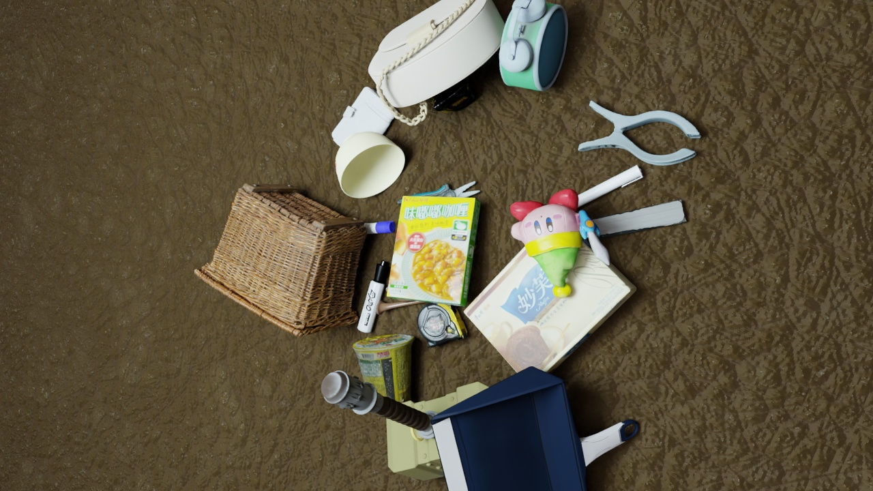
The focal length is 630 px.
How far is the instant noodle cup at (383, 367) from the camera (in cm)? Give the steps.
Endpoints: (399, 334), (399, 402)
Real span ~ 11.1 cm
Apparent span = 402 - 334 = 68 px
Depth = focal length * real span / apparent span = 630 * 11.1 / 68 = 102.8 cm
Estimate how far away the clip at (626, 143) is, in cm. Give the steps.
Endpoints: (592, 109), (697, 129)
Real span ~ 15.1 cm
Apparent span = sqrt((697 - 592)**2 + (129 - 109)**2) = 107 px
Depth = focal length * real span / apparent span = 630 * 15.1 / 107 = 88.9 cm
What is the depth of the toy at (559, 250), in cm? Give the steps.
Endpoints: (510, 205), (571, 291)
Real span ~ 14.5 cm
Apparent span = sqrt((571 - 510)**2 + (291 - 205)**2) = 105 px
Depth = focal length * real span / apparent span = 630 * 14.5 / 105 = 87.0 cm
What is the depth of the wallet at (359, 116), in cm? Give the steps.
Endpoints: (379, 97), (338, 145)
Real span ~ 11.1 cm
Apparent span = sqrt((379 - 338)**2 + (145 - 97)**2) = 63 px
Depth = focal length * real span / apparent span = 630 * 11.1 / 63 = 111.0 cm
